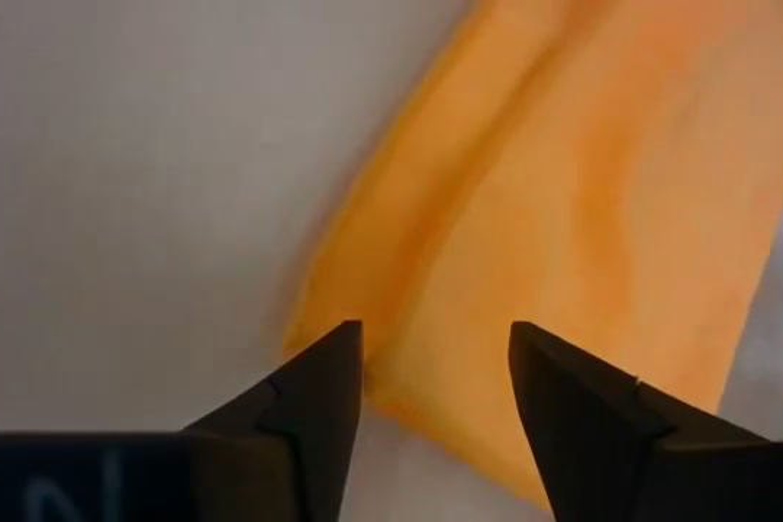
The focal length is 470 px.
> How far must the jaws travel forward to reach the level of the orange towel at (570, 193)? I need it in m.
0.065 meters
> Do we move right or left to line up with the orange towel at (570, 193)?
Right
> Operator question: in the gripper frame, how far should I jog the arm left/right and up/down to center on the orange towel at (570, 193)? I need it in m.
Right: 0.048 meters / up: 0.023 meters
